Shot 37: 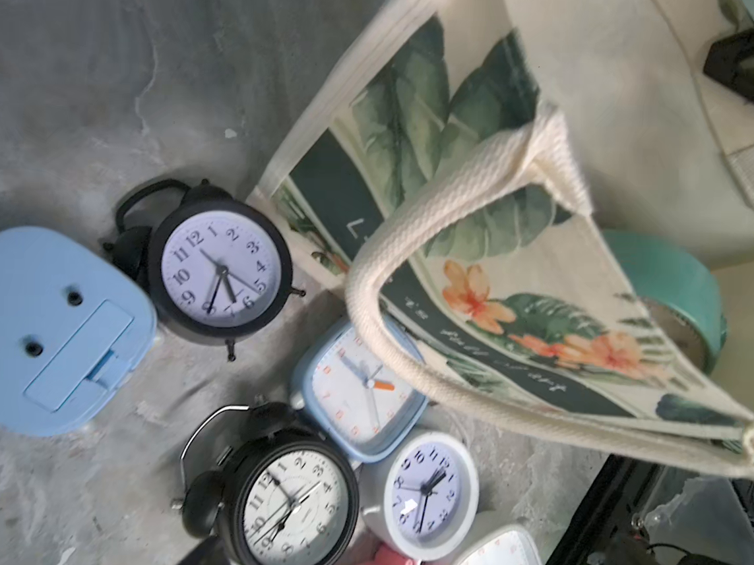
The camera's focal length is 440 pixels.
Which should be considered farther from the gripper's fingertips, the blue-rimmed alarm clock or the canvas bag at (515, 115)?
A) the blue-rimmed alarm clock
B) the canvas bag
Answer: A
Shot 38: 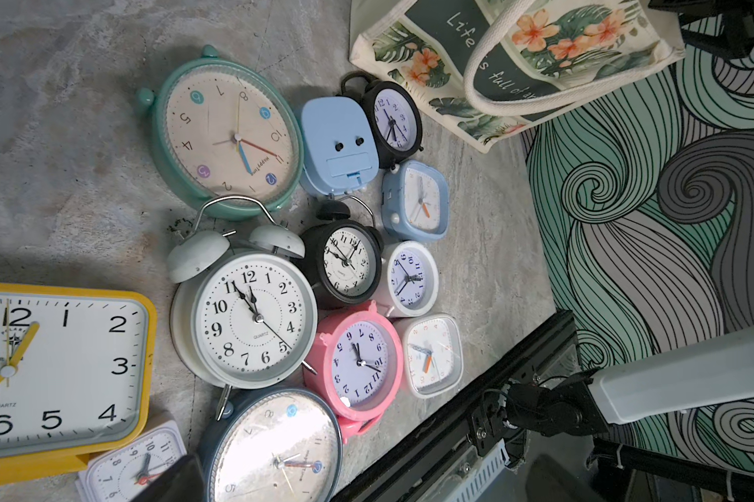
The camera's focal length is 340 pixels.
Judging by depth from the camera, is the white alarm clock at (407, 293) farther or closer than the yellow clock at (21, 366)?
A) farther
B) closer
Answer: A
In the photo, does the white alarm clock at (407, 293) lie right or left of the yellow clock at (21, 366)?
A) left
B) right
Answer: B
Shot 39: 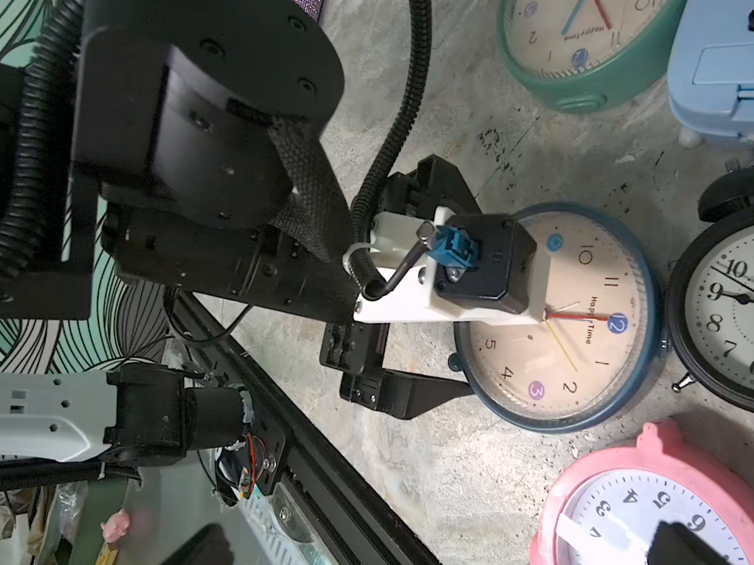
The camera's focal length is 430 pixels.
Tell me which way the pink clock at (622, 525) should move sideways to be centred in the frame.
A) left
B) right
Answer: A
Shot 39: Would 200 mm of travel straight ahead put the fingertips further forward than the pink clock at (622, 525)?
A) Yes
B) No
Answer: A
